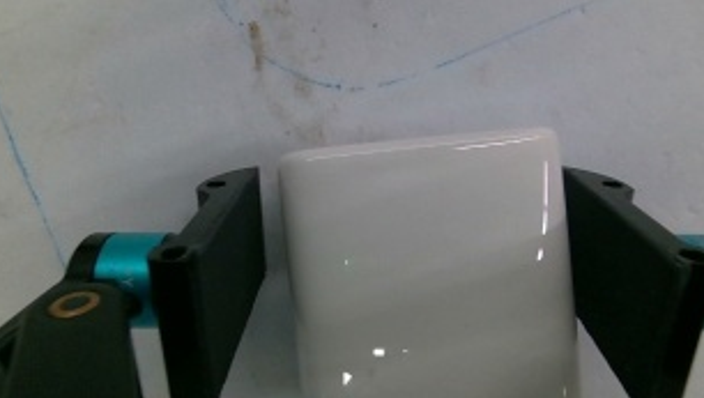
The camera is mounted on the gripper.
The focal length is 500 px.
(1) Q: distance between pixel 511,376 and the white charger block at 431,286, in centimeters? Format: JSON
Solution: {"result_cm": 1.9}
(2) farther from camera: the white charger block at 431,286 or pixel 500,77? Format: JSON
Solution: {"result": "pixel 500,77"}
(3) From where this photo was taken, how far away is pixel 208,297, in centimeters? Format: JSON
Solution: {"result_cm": 6.8}
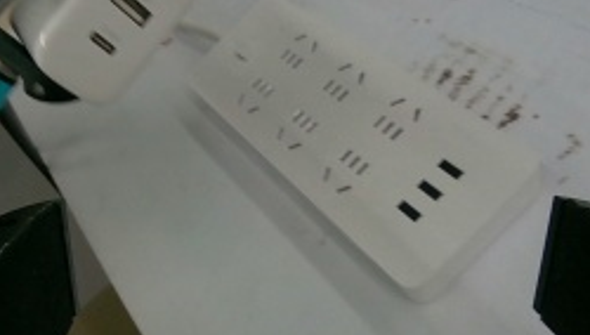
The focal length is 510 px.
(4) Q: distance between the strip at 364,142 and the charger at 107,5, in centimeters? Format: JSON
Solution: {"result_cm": 16.8}
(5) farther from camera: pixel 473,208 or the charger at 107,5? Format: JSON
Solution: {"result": "pixel 473,208"}
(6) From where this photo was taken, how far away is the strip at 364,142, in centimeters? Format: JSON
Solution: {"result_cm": 27.5}
